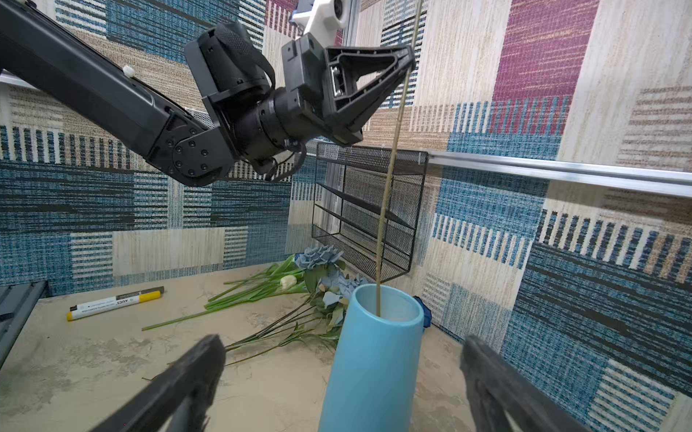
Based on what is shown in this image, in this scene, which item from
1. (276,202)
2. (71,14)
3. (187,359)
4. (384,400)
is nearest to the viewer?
(187,359)

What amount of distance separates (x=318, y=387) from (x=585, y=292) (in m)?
0.48

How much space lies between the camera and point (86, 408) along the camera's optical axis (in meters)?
0.31

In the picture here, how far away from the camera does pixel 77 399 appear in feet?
1.05

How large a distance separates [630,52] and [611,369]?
1.554 feet

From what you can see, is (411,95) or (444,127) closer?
(444,127)

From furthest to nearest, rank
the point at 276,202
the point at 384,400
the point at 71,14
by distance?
the point at 276,202 > the point at 71,14 > the point at 384,400

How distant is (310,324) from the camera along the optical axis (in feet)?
1.77

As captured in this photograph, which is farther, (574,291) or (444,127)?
(444,127)

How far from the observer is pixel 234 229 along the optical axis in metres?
0.77

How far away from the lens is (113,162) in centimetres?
55.9

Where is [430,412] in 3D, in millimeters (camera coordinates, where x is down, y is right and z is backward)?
(286, 130, -388)

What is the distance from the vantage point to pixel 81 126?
513 millimetres

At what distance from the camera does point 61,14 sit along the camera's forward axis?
0.46m

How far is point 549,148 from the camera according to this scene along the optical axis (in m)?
0.46

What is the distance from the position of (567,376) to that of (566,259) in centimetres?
19.9

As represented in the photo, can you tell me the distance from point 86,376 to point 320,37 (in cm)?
53.7

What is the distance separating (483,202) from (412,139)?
0.24 meters

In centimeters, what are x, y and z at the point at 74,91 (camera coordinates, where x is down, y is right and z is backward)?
(-10.6, -24.7, -21.5)

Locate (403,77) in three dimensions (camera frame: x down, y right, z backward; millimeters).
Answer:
(-115, 50, -216)

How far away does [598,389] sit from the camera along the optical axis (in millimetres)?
430

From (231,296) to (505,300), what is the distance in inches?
24.08

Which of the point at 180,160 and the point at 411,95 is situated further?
the point at 411,95
